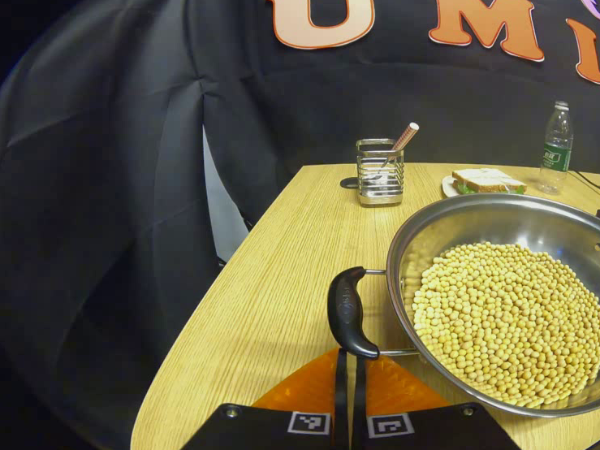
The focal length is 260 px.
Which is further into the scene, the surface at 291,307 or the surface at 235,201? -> the surface at 235,201
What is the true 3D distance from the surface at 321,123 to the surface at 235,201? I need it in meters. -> 0.372 metres
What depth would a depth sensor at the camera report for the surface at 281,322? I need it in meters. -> 0.211 metres
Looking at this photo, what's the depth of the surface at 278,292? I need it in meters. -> 0.248 metres
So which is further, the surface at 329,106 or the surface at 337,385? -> the surface at 329,106
